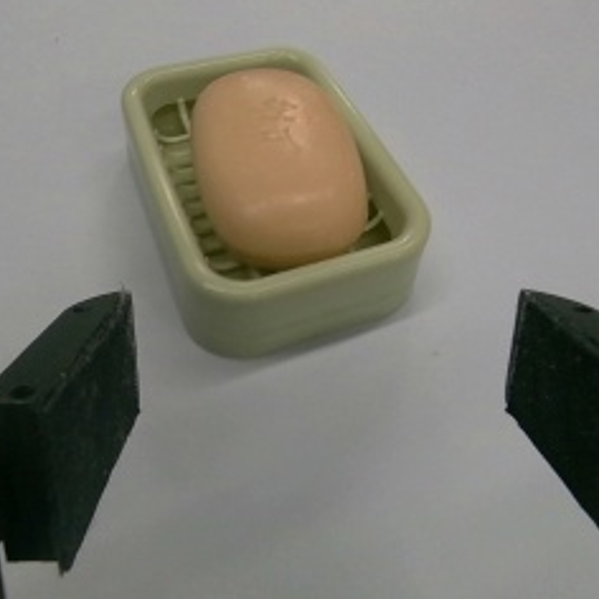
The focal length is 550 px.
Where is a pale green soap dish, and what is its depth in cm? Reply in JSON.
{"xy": [255, 313], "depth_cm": 16.1}
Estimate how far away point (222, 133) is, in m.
0.182
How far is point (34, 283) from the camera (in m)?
0.193
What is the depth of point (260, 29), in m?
0.296
